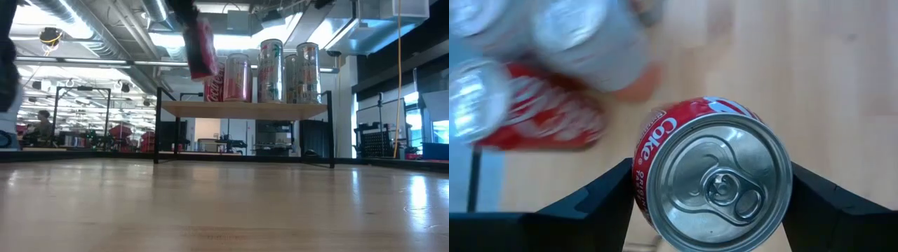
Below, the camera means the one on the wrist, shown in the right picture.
How much space is there between your fingertips and the red Coke can @ (x=712, y=178) in centimetres? No need to be exact. Answer in JSON. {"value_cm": 3}
